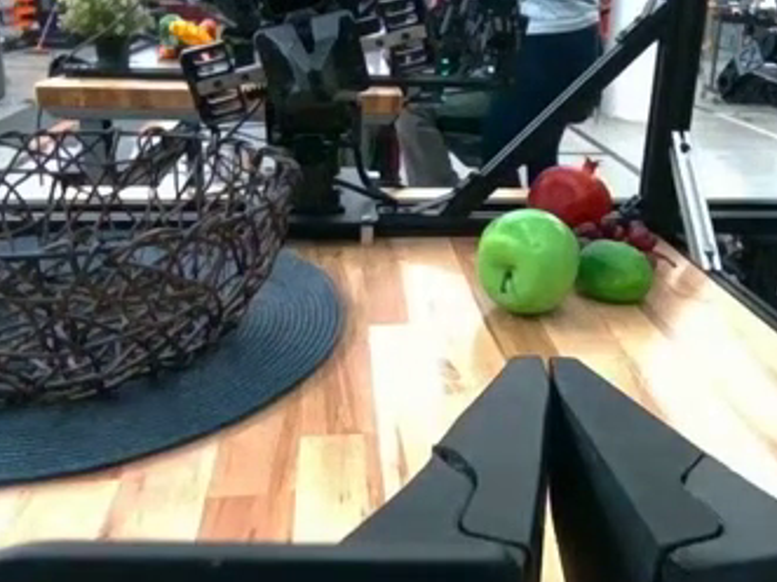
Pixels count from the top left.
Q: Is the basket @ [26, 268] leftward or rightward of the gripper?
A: Left
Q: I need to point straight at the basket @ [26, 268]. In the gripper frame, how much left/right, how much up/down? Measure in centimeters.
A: Left by 23.8 centimeters / down by 7.5 centimeters
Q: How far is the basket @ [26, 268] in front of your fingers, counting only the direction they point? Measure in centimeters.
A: Approx. 25.1 centimeters
